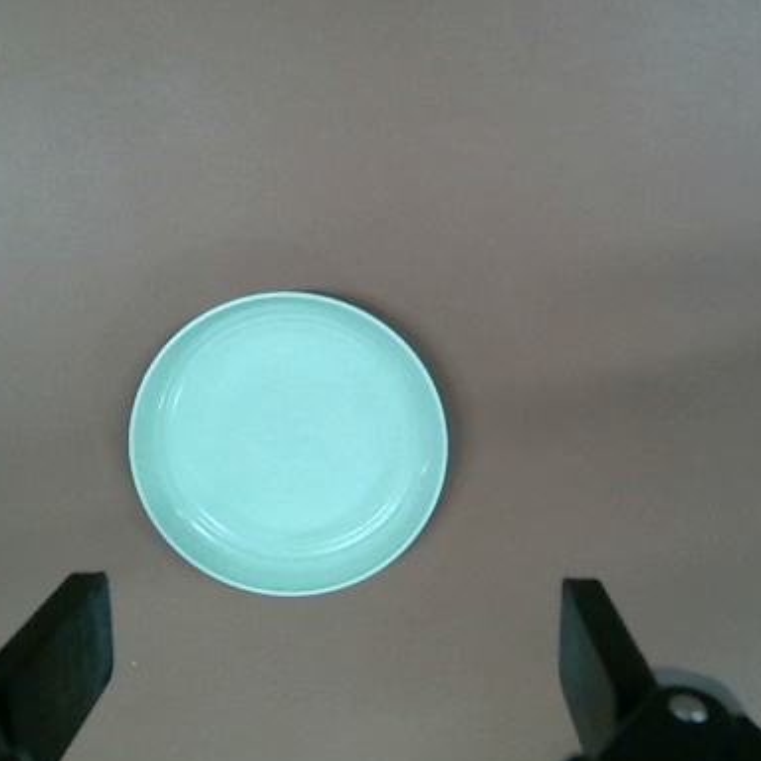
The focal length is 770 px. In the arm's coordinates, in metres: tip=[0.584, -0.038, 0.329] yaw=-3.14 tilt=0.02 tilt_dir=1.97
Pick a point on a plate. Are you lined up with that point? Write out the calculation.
Plate: at (290, 442)
Spot straight below the gripper: (366, 342)
Error right in the picture ≈ -0.051 m
Error up in the picture ≈ -0.067 m
Picture right, in the arm's axes = (cos(yaw), sin(yaw)) = (cos(-3.14), sin(-3.14)) = (-1.000, -0.002)
Picture up, in the arm's axes = (-sin(yaw), cos(yaw)) = (0.002, -1.000)
Move = error right × picture right + error up × picture up = -0.051 × (-1.000, -0.002) + (-0.067) × (0.002, -1.000) = (0.051, 0.067) m
New position = tip + move = (0.584, -0.038) + (0.051, 0.067) = (0.635, 0.029) m
Length of the move = √(0.051² + 0.067²) = 0.084 m
Lined up (within 0.02 m)? 0.084 ≥ 0.02, so no
